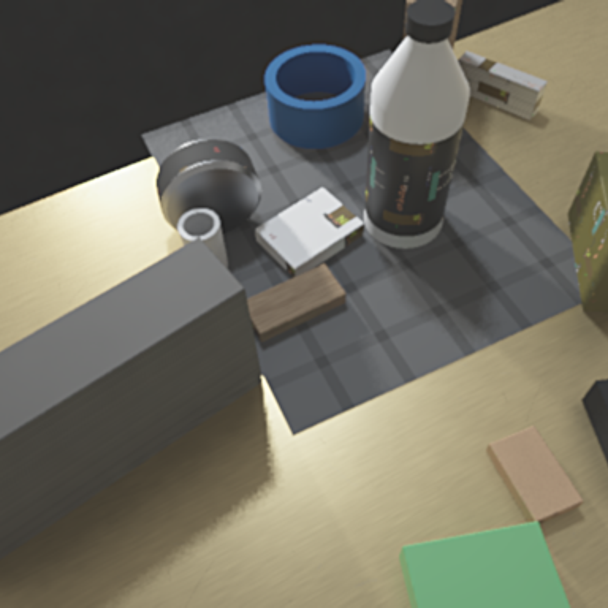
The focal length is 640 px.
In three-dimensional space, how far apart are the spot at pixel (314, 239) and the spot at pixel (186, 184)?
11.4 centimetres
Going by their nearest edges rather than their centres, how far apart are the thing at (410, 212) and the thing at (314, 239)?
0.6 centimetres
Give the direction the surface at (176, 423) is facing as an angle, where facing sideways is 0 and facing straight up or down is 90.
0 degrees
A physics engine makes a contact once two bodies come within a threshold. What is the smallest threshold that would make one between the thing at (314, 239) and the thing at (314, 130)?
6.7 centimetres
